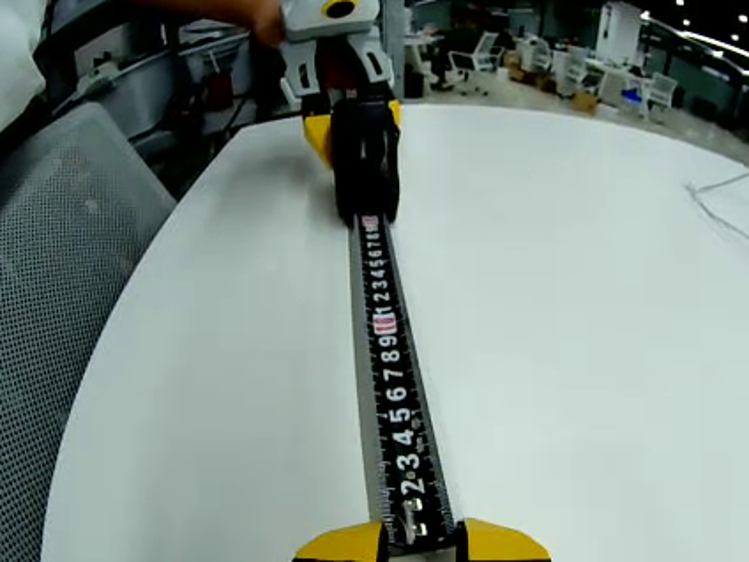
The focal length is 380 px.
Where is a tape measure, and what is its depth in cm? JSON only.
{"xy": [401, 451], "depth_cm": 13.3}
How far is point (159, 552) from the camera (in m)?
0.10
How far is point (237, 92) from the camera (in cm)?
98.9
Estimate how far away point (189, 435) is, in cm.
14.2
